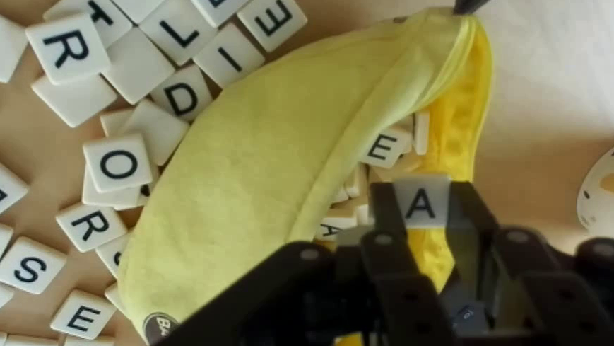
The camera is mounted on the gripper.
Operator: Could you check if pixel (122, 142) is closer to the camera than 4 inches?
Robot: No
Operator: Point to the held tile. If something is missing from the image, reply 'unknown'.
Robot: (422, 199)
